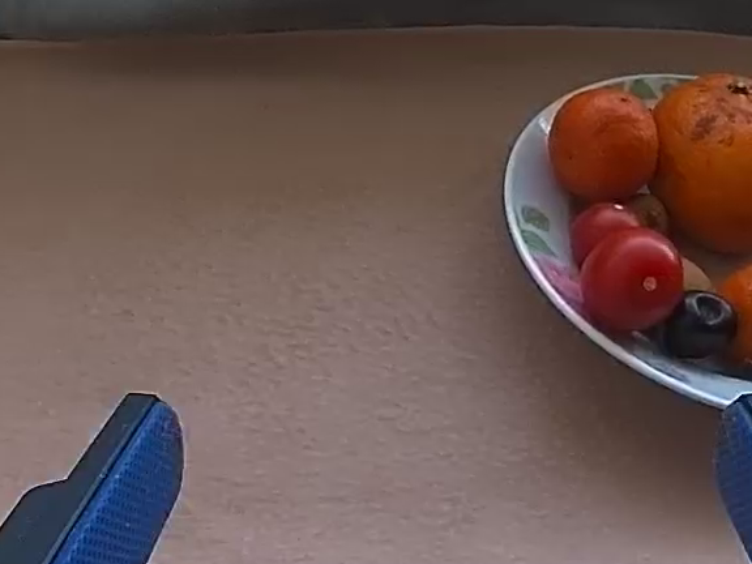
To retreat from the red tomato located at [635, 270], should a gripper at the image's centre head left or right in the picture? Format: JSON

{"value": "left"}

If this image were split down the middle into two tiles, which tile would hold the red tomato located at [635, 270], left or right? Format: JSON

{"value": "right"}

